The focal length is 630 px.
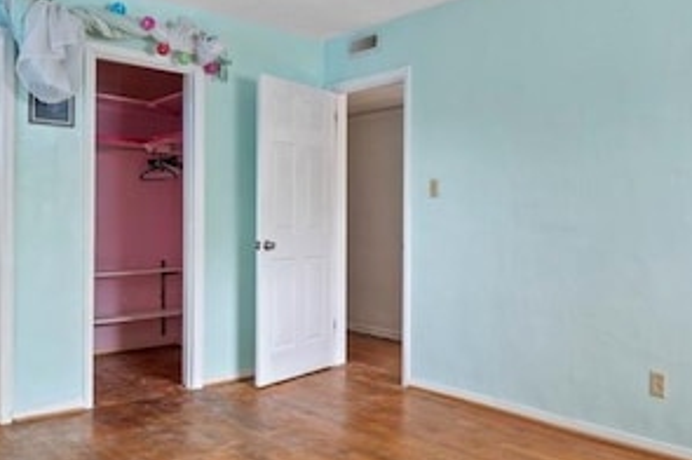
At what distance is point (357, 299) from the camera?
6.78 metres

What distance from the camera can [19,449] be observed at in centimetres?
334

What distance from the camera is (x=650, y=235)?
10.0 ft

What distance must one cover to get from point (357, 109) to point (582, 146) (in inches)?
138

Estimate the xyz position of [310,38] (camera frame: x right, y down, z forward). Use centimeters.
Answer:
(-25, -150, 502)

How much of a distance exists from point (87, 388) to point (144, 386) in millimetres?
557

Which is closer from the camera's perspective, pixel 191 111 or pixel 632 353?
pixel 632 353

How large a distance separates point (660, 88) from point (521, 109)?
841 mm

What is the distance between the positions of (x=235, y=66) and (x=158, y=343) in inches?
108

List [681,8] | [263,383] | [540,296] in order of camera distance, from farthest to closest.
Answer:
[263,383] > [540,296] > [681,8]

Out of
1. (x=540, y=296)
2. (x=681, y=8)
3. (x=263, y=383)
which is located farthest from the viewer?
(x=263, y=383)

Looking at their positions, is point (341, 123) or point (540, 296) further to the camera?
point (341, 123)

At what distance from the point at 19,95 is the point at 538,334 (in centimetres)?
324

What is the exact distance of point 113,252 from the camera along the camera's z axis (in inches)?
234

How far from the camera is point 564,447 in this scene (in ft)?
10.4

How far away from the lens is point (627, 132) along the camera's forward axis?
316 centimetres

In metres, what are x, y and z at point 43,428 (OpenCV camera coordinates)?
(-1.63, 1.09, 3.66)

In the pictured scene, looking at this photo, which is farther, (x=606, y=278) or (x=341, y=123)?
(x=341, y=123)

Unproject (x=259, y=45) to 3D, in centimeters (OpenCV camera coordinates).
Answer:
(-61, -135, 474)

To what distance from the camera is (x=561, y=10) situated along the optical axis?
3.46 metres

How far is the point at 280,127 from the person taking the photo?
4.47 m

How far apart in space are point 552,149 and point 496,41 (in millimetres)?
809

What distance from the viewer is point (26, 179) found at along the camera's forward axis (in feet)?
12.5
